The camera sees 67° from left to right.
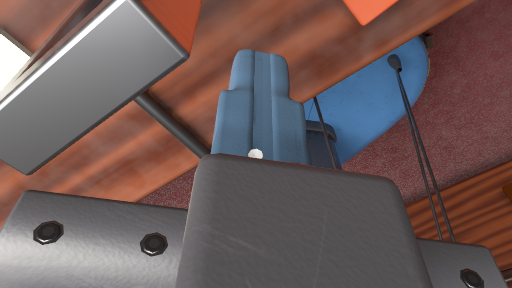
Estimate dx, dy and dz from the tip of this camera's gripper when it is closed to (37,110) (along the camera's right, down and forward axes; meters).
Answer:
(-0.093, 0.011, 0.009)

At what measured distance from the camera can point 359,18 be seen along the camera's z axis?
0.337 metres

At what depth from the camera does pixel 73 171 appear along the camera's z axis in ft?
1.564

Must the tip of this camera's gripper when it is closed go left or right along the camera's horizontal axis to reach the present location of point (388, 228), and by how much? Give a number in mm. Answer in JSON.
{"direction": "right", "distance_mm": 18}

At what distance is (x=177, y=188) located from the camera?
5.158 ft

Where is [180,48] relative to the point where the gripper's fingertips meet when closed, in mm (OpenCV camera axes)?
(-29, -12, -7)

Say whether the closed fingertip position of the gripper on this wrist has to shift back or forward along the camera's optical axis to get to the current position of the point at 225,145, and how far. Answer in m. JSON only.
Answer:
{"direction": "back", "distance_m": 0.052}

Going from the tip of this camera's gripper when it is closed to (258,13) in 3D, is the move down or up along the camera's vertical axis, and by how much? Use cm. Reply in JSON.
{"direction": "up", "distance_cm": 9.5}

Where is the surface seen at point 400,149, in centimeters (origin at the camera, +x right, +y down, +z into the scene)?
(55.0, 2.1, 146.7)

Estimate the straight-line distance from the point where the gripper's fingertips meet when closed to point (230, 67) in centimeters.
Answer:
24.0

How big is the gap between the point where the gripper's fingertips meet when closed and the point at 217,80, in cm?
24.9

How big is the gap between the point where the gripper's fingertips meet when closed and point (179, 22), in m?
0.040

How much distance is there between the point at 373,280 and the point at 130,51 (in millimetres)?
131

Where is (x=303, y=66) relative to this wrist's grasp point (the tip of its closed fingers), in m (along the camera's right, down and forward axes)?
(0.048, -0.053, 0.235)

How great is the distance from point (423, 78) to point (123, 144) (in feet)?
2.625

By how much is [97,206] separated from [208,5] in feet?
1.014

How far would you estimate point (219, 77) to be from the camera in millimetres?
396

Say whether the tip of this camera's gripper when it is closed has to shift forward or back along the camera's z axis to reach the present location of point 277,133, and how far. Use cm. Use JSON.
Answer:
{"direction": "back", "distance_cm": 4.5}

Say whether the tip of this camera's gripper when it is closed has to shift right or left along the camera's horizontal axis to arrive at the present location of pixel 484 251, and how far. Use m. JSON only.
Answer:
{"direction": "right", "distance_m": 0.048}

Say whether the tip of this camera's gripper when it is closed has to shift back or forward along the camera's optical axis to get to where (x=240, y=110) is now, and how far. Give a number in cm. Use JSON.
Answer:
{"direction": "back", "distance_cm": 4.0}
